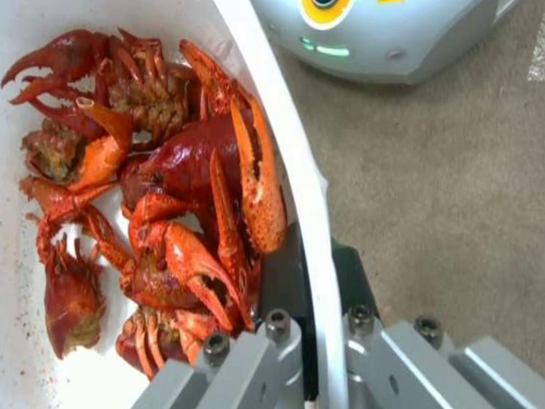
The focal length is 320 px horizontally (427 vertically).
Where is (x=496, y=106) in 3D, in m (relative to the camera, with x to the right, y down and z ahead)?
(0.438, -0.143, 0.613)

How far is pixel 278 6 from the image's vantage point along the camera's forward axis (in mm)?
550

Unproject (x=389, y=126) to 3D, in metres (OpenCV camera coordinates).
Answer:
(0.260, -0.129, 0.703)

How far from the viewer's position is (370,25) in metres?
0.485

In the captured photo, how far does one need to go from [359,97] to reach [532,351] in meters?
0.505

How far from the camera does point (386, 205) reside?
0.702m

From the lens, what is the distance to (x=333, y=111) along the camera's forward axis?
2.493ft

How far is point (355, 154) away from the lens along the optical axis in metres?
0.736

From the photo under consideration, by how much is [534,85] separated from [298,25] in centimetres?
45.2

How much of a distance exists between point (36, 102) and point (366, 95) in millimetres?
664

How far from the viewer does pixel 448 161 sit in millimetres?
650

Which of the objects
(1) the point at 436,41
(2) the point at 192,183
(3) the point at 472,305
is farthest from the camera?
(3) the point at 472,305

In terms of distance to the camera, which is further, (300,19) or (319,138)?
(319,138)

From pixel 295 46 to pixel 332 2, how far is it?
0.427 ft

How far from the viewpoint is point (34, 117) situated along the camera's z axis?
181mm

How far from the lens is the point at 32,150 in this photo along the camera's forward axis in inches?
7.27

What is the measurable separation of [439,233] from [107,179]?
2.131 ft

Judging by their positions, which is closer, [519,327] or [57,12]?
[57,12]

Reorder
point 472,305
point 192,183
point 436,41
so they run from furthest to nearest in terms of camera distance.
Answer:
1. point 472,305
2. point 436,41
3. point 192,183

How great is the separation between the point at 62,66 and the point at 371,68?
0.505 meters

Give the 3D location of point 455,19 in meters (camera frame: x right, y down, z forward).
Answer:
(0.274, -0.208, 0.474)

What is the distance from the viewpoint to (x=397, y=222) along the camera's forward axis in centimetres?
69.0

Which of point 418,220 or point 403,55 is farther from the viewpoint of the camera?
point 418,220
